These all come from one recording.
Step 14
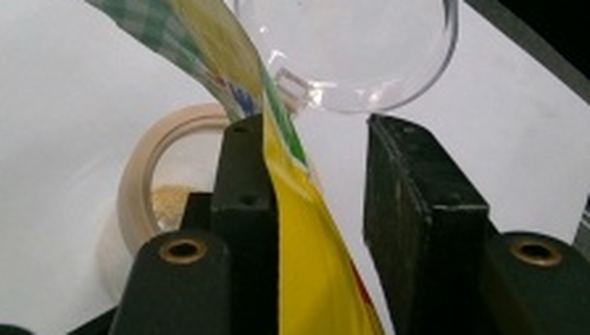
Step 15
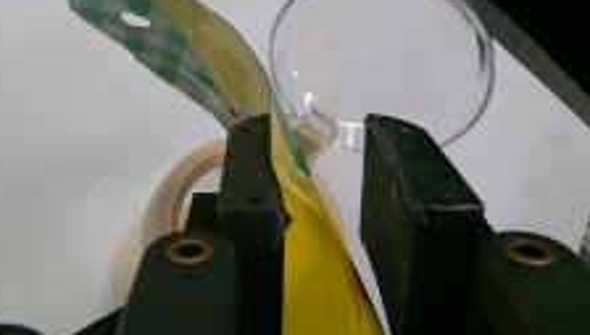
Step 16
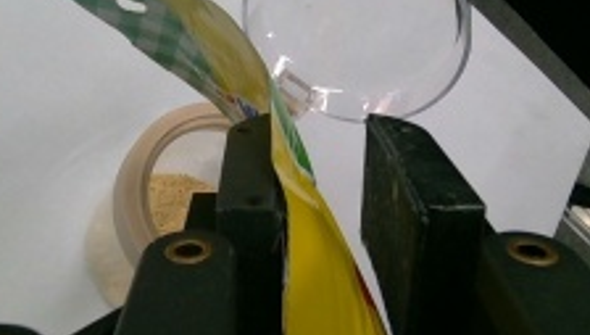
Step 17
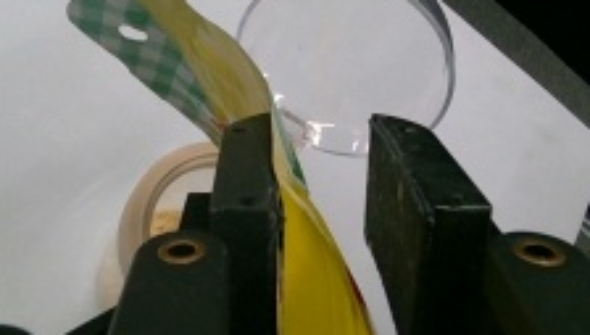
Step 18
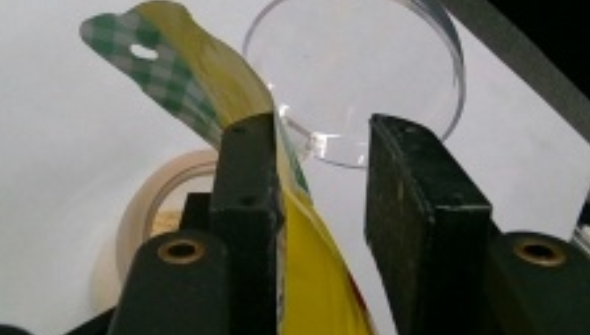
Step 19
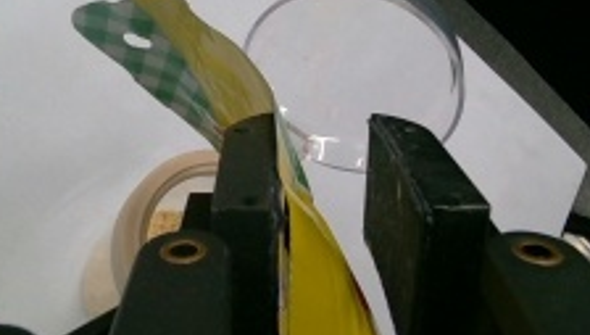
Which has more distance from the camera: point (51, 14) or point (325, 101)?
Probably point (51, 14).
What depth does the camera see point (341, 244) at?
Somewhere near 35.4 centimeters.
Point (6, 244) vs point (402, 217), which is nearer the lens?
Point (402, 217) is the nearer one.
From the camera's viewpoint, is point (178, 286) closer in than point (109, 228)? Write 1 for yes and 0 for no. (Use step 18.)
1
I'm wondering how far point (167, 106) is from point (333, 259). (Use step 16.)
It comes to 24.6 centimeters.
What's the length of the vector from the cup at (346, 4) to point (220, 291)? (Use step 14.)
Straight line: 15.6 centimeters.
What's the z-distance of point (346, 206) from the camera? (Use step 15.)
Approximately 35.5 centimeters.
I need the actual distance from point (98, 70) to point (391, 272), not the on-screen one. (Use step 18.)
It's about 26.9 centimeters.
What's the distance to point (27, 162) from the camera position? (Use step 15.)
Somewhere near 28.1 centimeters.
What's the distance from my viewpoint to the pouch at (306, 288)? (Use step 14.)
That's 7.8 centimeters.
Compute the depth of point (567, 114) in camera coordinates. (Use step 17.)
47.1 centimeters from the camera.
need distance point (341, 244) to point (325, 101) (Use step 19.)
Roughly 15.4 centimeters in a straight line.
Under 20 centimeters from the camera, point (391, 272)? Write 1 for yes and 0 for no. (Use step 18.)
1
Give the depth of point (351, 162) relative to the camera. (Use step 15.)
Roughly 36.8 centimeters from the viewpoint.
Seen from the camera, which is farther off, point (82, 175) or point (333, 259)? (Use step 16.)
My answer is point (82, 175).
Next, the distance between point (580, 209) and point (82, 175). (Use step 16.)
About 141.4 centimeters apart.
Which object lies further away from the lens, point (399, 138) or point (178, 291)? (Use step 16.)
Point (399, 138) is deeper.
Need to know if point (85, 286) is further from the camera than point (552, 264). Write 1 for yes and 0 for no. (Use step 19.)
1
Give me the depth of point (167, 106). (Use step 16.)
About 31.8 centimeters from the camera.
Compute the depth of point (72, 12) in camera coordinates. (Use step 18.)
I'd estimate 32.8 centimeters.
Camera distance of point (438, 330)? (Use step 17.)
I'd estimate 8.6 centimeters.
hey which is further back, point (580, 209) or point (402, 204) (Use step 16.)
Point (580, 209).
